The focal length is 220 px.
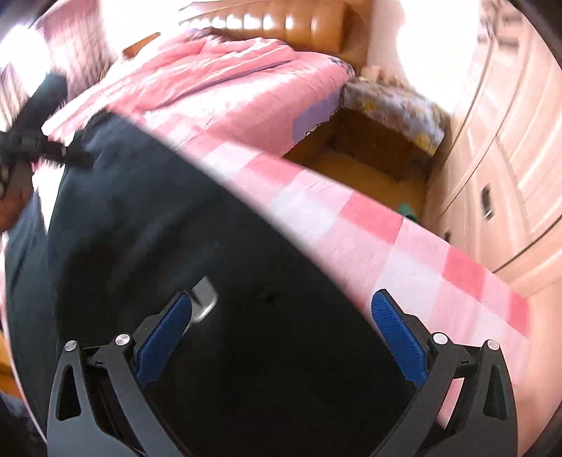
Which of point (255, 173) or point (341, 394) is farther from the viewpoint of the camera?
point (255, 173)

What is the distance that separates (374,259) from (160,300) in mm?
185

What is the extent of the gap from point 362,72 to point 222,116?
103.0 cm

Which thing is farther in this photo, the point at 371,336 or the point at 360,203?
the point at 360,203

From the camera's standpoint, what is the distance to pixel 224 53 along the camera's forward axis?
0.884m

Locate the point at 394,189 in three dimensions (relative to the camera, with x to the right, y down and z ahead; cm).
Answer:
(65.4, -27.2, 113.0)

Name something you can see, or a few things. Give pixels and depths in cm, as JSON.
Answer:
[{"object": "pink checked bedsheet", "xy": [369, 239], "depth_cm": 18.6}]

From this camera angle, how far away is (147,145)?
0.919ft

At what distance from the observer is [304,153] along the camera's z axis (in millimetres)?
1032

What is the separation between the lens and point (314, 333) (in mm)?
139

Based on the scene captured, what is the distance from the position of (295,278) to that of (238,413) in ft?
0.359

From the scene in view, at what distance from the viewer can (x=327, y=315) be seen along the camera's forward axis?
146mm

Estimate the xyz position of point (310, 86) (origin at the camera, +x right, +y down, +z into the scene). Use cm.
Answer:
(11.4, -61.9, 74.2)

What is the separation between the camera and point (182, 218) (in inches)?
7.70

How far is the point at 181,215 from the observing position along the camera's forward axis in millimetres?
198

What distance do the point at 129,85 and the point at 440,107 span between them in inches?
71.91

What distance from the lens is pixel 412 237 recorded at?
185 millimetres

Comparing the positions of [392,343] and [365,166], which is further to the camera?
[365,166]
